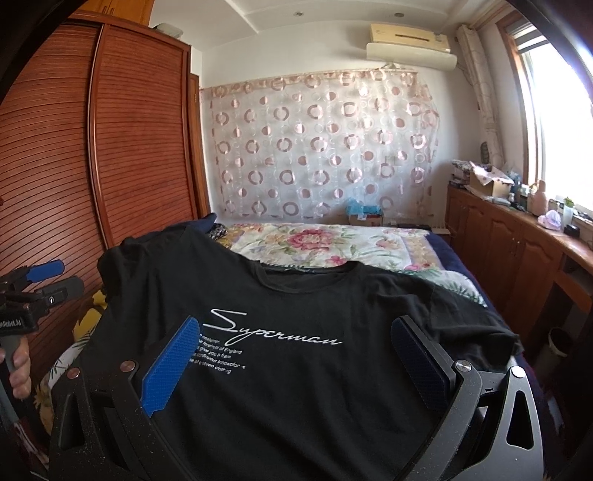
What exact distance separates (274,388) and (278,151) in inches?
81.36

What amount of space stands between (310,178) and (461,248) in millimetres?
1479

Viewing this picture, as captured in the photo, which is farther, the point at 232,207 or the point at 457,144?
the point at 232,207

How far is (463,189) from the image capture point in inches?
59.04

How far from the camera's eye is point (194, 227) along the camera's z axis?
0.45 meters

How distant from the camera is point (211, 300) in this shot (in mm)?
358

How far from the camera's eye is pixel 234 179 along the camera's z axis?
2187 mm

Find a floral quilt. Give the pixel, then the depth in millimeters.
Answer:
(315, 244), 1238 millimeters

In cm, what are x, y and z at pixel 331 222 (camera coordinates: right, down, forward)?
(33.7, -28.0, 215.5)

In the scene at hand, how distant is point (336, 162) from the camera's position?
6.301ft

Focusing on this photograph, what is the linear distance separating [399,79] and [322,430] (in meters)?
2.30

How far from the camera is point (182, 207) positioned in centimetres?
121.9

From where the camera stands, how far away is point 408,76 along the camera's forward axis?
139.7cm

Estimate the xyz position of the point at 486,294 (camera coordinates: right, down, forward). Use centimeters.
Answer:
(126.8, 28.5, 111.0)

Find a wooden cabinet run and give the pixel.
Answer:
[519,252]

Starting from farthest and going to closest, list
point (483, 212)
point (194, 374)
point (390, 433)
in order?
point (483, 212)
point (194, 374)
point (390, 433)

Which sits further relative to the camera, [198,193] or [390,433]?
[198,193]

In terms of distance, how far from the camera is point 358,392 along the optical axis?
0.21 metres

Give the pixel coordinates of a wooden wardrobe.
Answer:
(93, 167)

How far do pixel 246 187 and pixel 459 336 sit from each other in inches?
87.33
